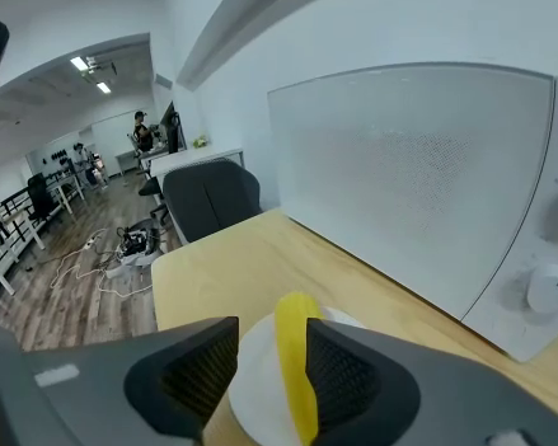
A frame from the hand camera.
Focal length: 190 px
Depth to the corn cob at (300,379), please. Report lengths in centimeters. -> Looks like 12.8 cm.
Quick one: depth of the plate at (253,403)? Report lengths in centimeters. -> Close to 13.1 cm.
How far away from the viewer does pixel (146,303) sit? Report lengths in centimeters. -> It's 112.6 cm away.
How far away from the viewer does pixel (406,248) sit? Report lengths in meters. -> Looks like 0.201 m.
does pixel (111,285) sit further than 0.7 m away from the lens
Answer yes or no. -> Yes.
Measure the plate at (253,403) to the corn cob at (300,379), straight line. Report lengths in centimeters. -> Around 5.3 cm.
